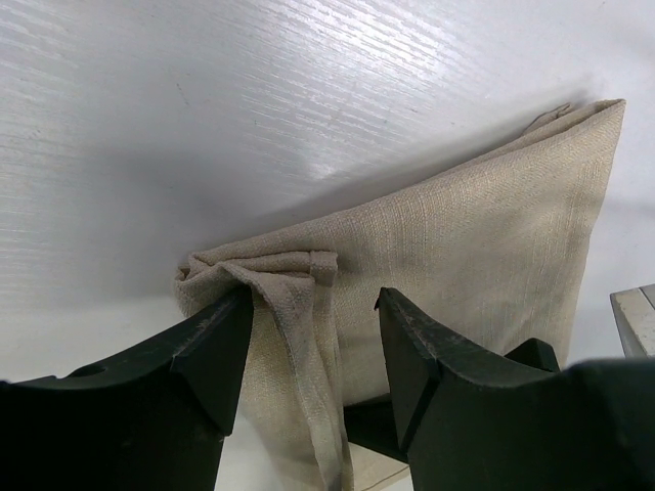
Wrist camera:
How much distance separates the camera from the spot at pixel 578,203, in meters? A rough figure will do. About 0.19 m
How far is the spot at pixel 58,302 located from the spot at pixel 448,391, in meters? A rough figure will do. About 0.13 m
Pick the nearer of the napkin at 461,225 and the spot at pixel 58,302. The spot at pixel 58,302
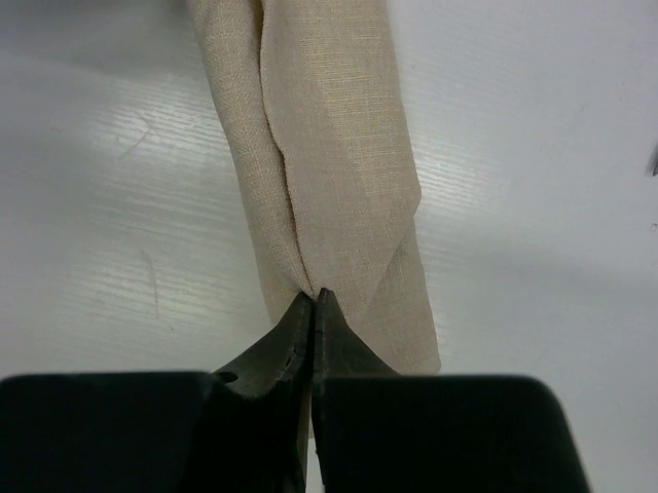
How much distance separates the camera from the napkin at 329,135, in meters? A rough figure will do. About 0.19 m
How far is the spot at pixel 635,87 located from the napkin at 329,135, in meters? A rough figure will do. About 0.18 m
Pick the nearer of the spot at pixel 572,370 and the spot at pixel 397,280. The spot at pixel 397,280
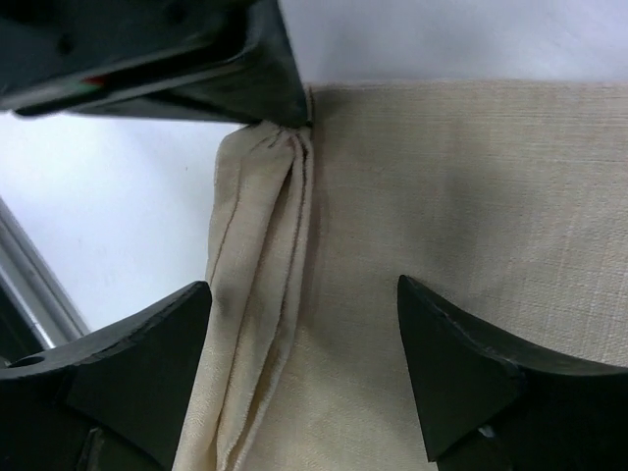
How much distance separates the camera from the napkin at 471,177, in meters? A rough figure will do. About 0.13 m
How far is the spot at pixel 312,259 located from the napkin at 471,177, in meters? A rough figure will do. About 0.07 m
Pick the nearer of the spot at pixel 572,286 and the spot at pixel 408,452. The spot at pixel 572,286
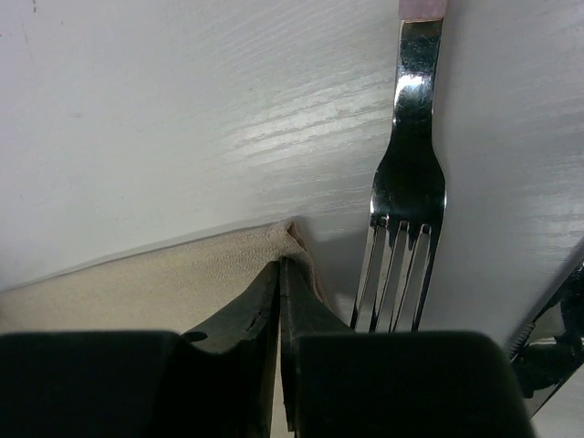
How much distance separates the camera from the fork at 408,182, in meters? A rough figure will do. About 0.11 m
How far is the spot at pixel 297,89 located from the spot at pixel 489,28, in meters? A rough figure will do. About 0.06 m
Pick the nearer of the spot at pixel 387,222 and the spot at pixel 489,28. The spot at pixel 489,28
